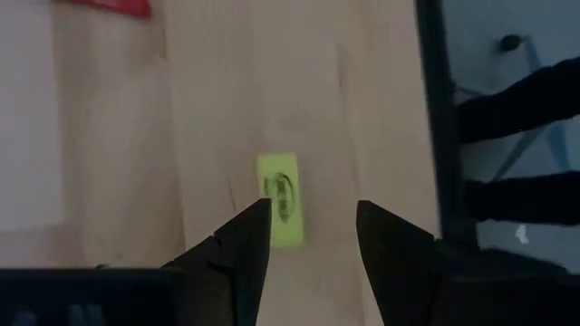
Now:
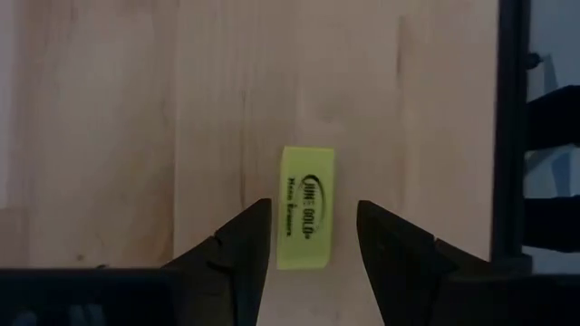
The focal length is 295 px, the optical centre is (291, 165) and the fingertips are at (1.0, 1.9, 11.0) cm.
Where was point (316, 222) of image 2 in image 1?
[289, 209]
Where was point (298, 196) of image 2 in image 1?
[273, 191]
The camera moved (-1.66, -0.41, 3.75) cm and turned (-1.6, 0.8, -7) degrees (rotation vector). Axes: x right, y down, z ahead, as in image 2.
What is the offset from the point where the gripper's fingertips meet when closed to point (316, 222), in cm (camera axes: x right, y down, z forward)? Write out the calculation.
Match in image 1: (289, 209)
Lens distortion: small
Corrected for the turn = (289, 209) rotated by (1.6, -0.8, 7) degrees = (280, 200)
Parallax in x = 280 - 316 = -36 px
Pixels from centre = 280 - 291 = -11 px
Depth = (focal length * move right - pixels from centre * move ahead) / parallax = (295 * (-1.66) - (-11) * 3.75) / (-36) = (-489.7 - (-41.25)) / (-36) = -448.45 / (-36) = 12.5 cm
Right of the camera = (x - centre x) * depth / focal length = (316 - 291) * 12.5 / 295 = 1.1 cm
Down from the camera = (y - centre y) * depth / focal length = (222 - 165) * 12.5 / 295 = 2.4 cm
Offset = (right, down, depth) - fingertips = (1.1, 2.4, 12.5) - (1.0, 1.9, 11.0) = (0.1, 0.5, 1.5) cm
If I closed now, would that point be between the fingertips? maybe
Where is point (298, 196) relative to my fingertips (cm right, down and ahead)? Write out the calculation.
Match in image 1: (273, 191)
Lens distortion: small
Corrected for the turn = (273, 191) rotated by (1.6, -0.8, 7) degrees = (266, 180)
Parallax in x = 266 - 298 = -32 px
Pixels from centre = 266 - 291 = -25 px
Depth = (focal length * move right - pixels from centre * move ahead) / parallax = (295 * (-1.66) - (-25) * 3.75) / (-32) = (-489.7 - (-93.75)) / (-32) = -395.95 / (-32) = 12.4 cm
Right of the camera = (x - centre x) * depth / focal length = (298 - 291) * 12.4 / 295 = 0.3 cm
Down from the camera = (y - centre y) * depth / focal length = (196 - 165) * 12.4 / 295 = 1.3 cm
Offset = (right, down, depth) - fingertips = (0.3, 1.3, 12.4) - (1.0, 1.9, 11.0) = (-0.7, -0.6, 1.4) cm
If I closed now, would that point be between the fingertips? no
